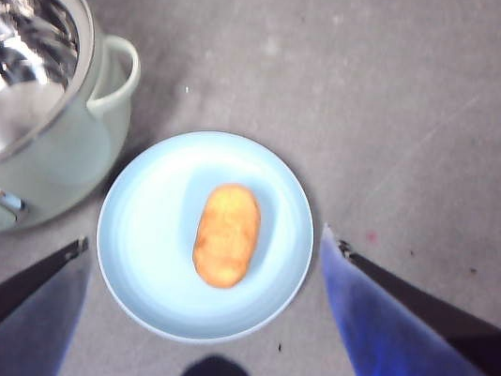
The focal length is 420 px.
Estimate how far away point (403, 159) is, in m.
0.425
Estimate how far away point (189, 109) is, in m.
0.469
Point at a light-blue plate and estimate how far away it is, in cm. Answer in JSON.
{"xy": [145, 243], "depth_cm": 40.6}
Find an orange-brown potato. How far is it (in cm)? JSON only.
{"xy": [226, 234], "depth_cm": 35.0}
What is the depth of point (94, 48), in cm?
34.7
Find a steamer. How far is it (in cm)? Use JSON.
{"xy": [5, 94], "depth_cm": 47.0}
